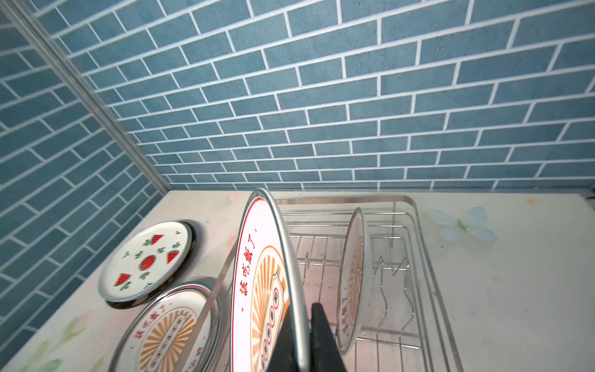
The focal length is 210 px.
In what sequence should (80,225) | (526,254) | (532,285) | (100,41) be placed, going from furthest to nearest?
(80,225) → (100,41) → (526,254) → (532,285)

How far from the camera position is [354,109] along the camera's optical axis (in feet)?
1.474

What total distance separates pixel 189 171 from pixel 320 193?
1.575 feet

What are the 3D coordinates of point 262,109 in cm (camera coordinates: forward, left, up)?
(50.5, 9.8, 19.3)

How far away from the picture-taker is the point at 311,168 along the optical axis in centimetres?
58.6

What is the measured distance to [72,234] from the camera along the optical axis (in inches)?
23.01

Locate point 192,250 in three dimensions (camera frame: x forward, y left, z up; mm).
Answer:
(519, 274, -129)

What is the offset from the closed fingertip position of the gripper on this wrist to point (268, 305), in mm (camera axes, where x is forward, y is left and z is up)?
(72, 26, -32)

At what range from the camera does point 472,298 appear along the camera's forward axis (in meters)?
0.331

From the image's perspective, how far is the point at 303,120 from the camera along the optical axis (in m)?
0.495

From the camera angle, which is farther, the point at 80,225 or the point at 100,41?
the point at 80,225

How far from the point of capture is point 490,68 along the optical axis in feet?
1.143

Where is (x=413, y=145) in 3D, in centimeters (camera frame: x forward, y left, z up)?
(46.7, -24.9, 10.3)

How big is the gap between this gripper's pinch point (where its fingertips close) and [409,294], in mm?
339

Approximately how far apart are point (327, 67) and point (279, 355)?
1.467 ft

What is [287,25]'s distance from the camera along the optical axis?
1.248 ft

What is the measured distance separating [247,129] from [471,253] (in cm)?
55.1

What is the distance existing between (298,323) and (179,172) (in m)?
0.821

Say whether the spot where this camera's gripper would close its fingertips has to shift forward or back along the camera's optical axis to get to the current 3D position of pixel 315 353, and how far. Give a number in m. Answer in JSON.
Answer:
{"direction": "back", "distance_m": 0.027}

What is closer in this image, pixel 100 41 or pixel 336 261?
pixel 336 261

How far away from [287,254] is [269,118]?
478 millimetres

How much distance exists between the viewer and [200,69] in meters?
0.479

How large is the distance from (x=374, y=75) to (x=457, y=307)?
0.397 meters

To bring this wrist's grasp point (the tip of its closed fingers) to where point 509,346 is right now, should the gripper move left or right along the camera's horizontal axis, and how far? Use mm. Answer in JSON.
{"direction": "right", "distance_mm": 282}

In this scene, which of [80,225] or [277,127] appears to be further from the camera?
[80,225]

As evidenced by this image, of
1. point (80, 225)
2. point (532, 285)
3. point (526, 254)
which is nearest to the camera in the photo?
point (532, 285)

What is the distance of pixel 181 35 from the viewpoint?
439mm
